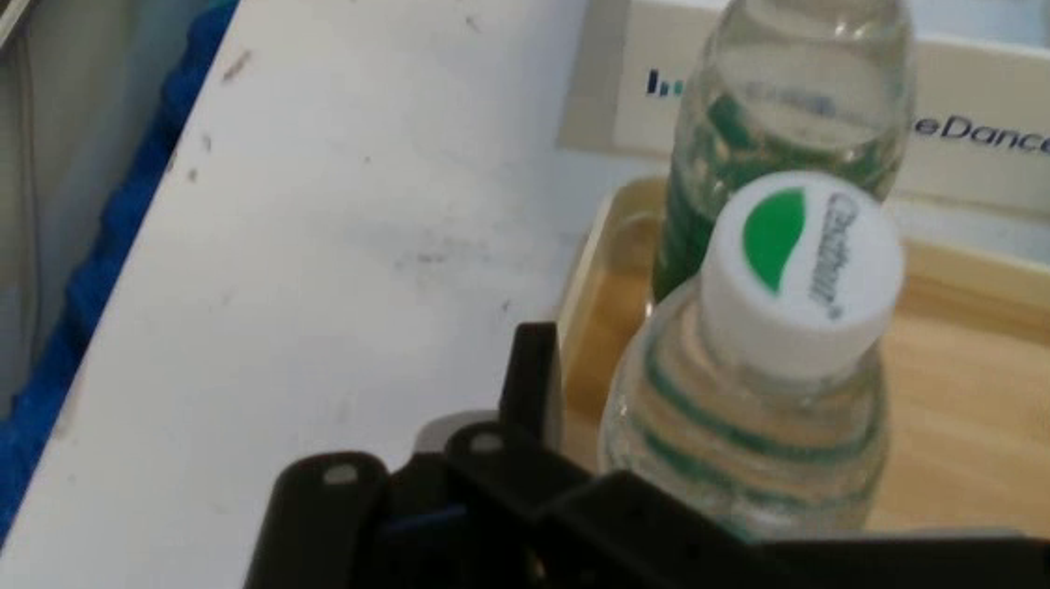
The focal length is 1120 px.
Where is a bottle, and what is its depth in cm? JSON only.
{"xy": [748, 397], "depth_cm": 19.9}
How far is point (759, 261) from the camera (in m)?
0.18
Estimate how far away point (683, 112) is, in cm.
30.3
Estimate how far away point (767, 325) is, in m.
0.18
